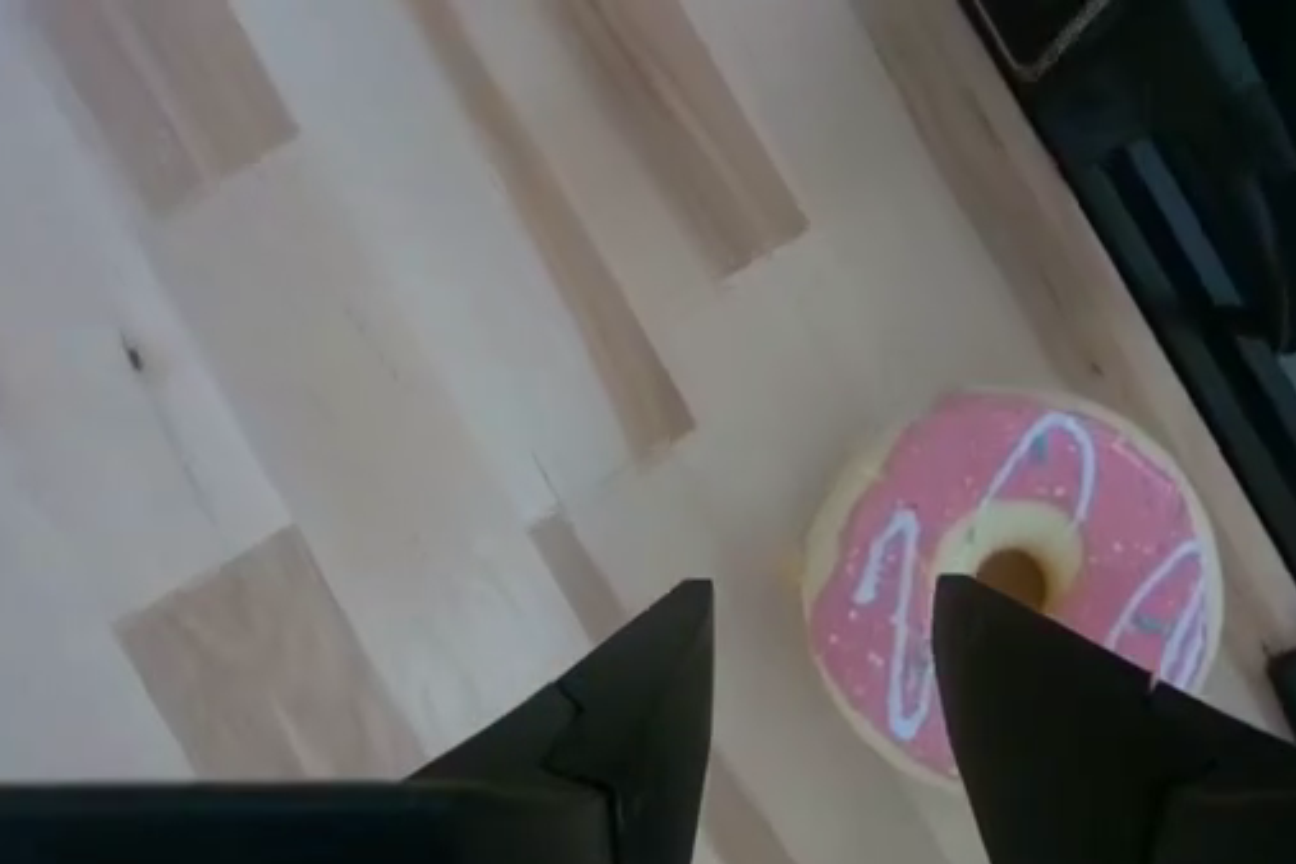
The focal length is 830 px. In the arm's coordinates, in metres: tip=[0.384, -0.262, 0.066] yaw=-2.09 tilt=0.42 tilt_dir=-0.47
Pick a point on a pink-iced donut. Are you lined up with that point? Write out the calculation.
Pink-iced donut: at (1016, 494)
Where the gripper would land: (816, 586)
Error right in the image ≈ 0.037 m
Error up in the image ≈ 0.018 m
Image right, in the arm's axes = (cos(yaw), sin(yaw)) = (cos(-2.09), sin(-2.09)) = (-0.496, -0.868)
Image up, in the arm's axes = (-sin(yaw), cos(yaw)) = (0.868, -0.496)
Move = error right × image right + error up × image up = 0.037 × (-0.496, -0.868) + 0.018 × (0.868, -0.496) = (-0.003, -0.041) m
Goal = tip + move = (0.384, -0.262) + (-0.003, -0.041) = (0.381, -0.303) m
Distance to move = √((-0.003)² + (-0.041)²) = 0.041 m
Lined up (within 0.02 m)? 0.041 ≥ 0.02, so no
